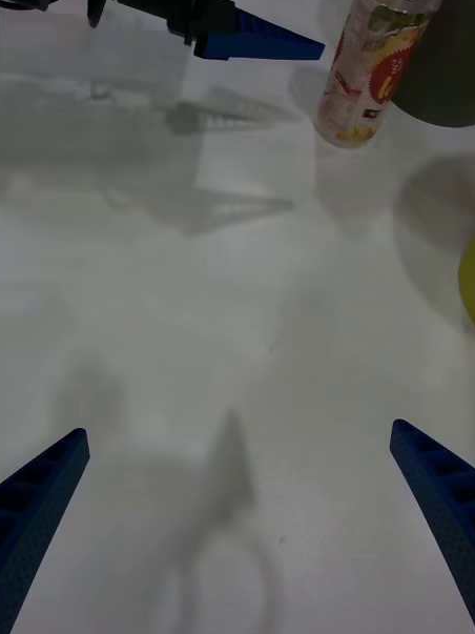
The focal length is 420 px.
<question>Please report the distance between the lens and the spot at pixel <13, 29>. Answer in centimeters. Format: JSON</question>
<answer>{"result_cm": 44.3}</answer>
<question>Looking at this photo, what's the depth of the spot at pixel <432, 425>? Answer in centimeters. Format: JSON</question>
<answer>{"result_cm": 33.1}</answer>
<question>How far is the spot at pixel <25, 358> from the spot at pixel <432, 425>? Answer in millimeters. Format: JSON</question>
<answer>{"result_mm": 322}</answer>
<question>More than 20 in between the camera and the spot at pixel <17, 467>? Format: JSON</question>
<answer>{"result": false}</answer>
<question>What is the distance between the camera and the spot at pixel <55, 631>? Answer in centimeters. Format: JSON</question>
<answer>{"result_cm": 24.5}</answer>
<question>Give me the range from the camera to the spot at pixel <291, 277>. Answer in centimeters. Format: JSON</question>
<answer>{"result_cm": 36.5}</answer>
